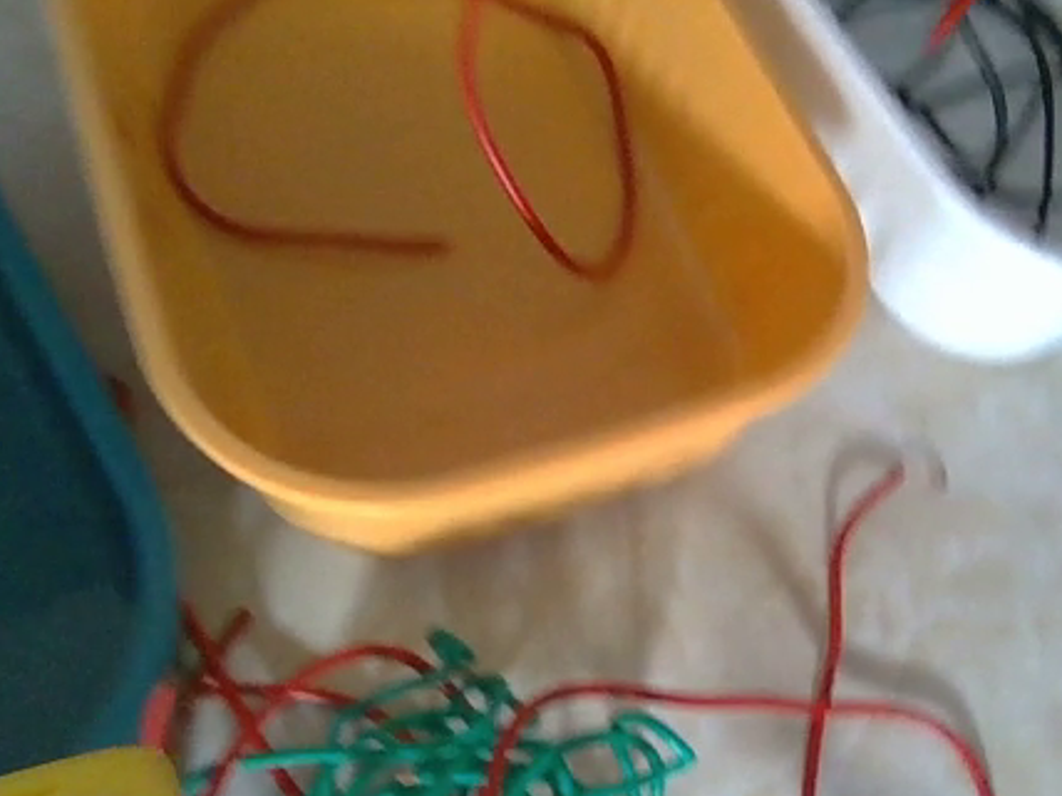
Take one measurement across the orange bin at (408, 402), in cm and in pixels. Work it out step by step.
Physical span: about 16.3 cm
Edges: (105, 224), (761, 66)
Span in pixels = sqrt((761 - 105)^2 + (224 - 66)^2) = 675 px
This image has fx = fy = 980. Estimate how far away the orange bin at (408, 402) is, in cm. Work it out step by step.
Depth = focal length * physical span / span in pixels = 980 * 16.3 / 675 = 23.7 cm
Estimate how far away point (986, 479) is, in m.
0.289
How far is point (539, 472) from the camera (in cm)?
19.8
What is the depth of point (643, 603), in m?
0.253
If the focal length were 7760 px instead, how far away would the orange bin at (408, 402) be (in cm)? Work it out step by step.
Depth = focal length * physical span / span in pixels = 7760 * 16.3 / 675 = 187.4 cm
